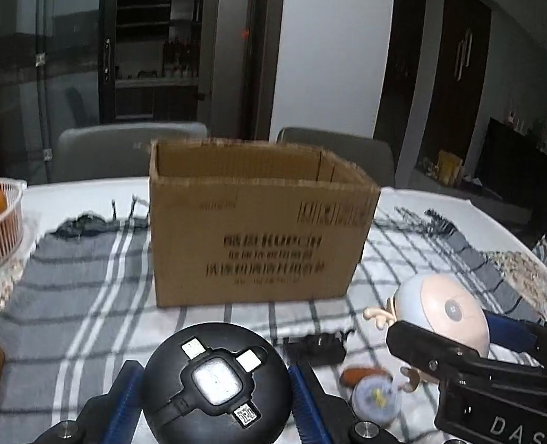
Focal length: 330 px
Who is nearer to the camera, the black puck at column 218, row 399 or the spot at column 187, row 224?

The black puck at column 218, row 399

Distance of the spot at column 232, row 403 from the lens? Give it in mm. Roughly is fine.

90 millimetres

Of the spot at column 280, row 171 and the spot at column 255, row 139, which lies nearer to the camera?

The spot at column 280, row 171

